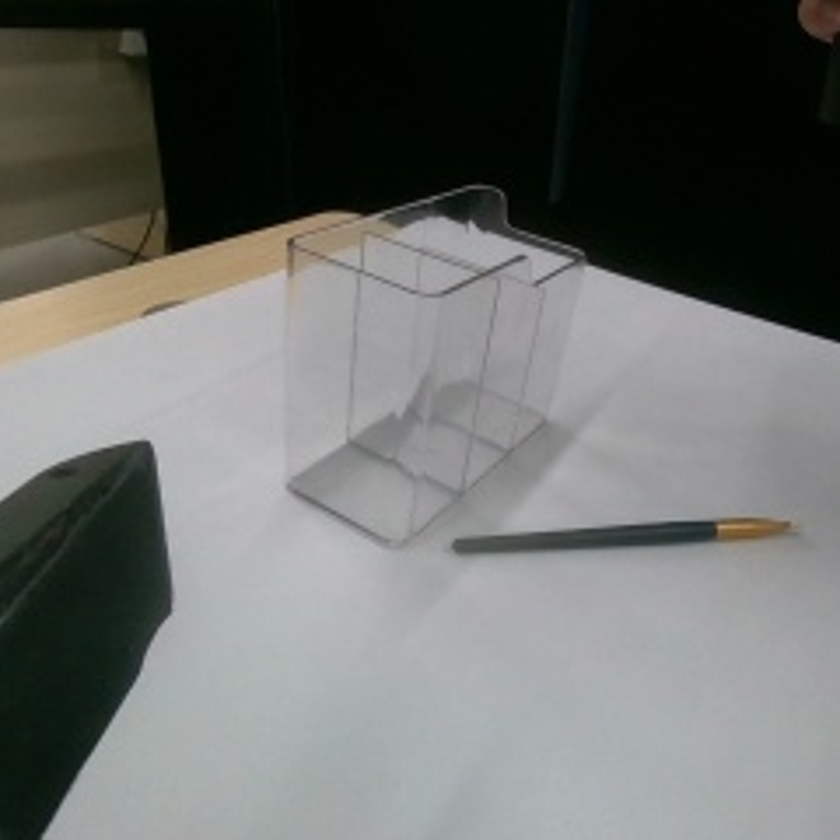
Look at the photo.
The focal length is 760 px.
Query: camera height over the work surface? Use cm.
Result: 19.0
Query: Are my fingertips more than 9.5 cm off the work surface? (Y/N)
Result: Y
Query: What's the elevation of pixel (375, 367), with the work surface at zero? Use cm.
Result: 6.9
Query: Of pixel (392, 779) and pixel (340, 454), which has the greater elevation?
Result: pixel (340, 454)
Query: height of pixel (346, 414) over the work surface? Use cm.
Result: 4.7
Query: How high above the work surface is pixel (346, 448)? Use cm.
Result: 3.2
